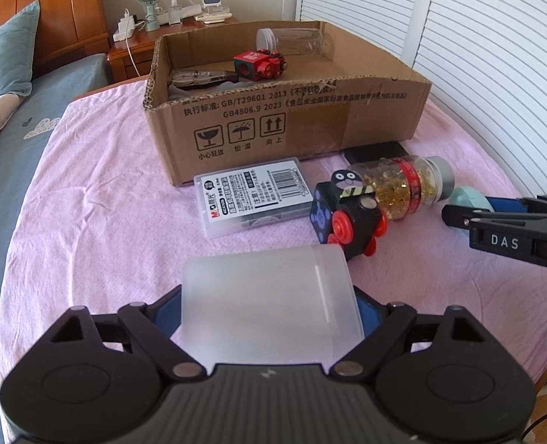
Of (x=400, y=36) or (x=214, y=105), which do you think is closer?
(x=214, y=105)

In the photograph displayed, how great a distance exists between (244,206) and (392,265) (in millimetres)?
113

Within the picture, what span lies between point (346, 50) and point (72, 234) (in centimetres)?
39.1

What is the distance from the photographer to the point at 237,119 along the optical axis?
0.183 m

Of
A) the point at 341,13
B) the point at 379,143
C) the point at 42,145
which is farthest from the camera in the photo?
the point at 341,13

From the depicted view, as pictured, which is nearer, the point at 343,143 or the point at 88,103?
the point at 343,143

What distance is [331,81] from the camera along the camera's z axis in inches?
7.08

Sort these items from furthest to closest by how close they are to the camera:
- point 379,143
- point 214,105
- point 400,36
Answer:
1. point 400,36
2. point 379,143
3. point 214,105

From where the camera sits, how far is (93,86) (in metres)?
0.574

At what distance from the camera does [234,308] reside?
11.7 centimetres

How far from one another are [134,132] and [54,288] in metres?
0.185

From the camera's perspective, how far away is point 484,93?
38.4 cm

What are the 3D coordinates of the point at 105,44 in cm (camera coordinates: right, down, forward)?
(-61.3, -65.5, 70.8)

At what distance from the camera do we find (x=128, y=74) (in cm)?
71.3

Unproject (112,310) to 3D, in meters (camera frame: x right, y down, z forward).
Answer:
(-0.105, 0.058, 0.151)

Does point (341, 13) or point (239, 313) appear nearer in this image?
point (239, 313)

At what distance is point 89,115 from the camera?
0.943 ft

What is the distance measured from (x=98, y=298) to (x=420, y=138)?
350 mm

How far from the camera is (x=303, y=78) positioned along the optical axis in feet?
1.043

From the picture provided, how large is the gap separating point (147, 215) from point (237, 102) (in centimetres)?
10.8

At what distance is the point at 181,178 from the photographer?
0.208m

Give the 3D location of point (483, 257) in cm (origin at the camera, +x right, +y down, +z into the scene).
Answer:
(18.2, 3.0, 18.4)

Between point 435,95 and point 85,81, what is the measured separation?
921 mm
